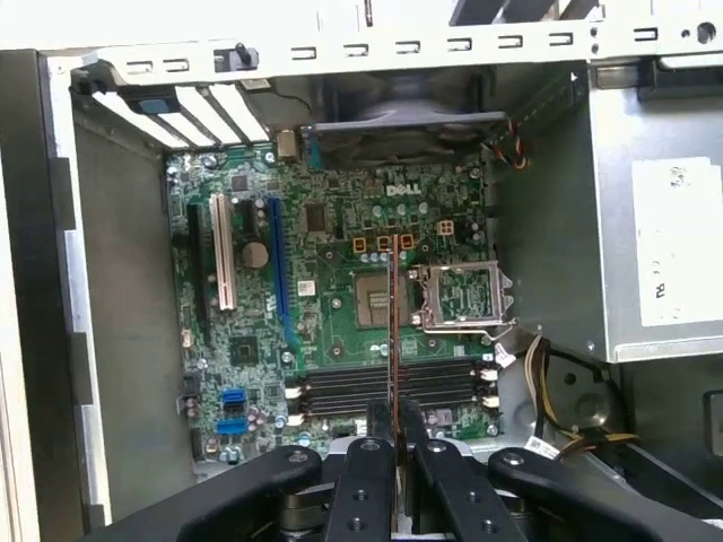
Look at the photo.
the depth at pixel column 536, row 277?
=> Maybe 28.4 cm.
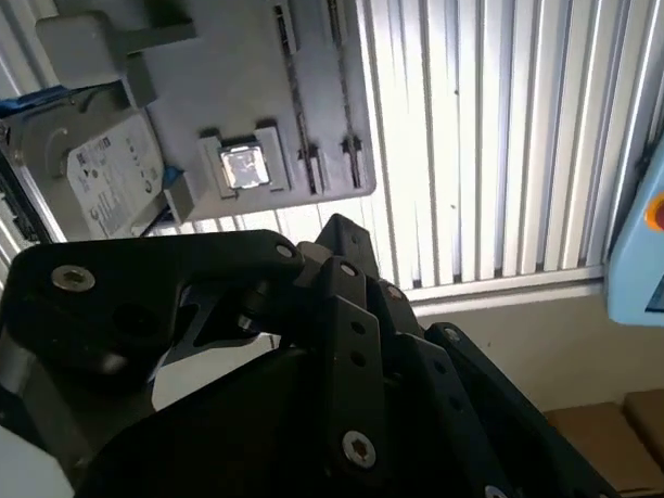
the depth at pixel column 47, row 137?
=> Maybe 22.8 cm.
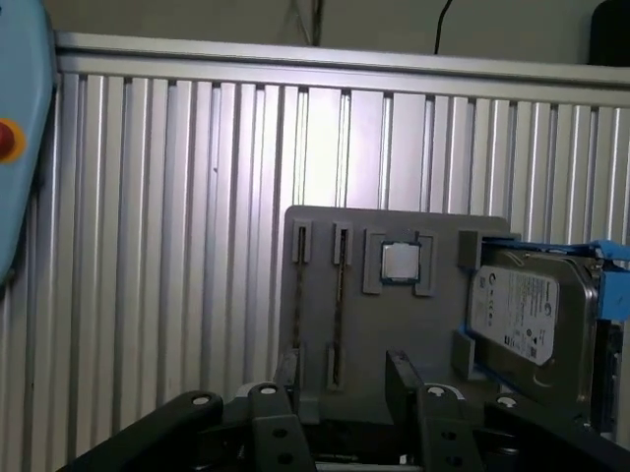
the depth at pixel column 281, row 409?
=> Maybe 9.9 cm.
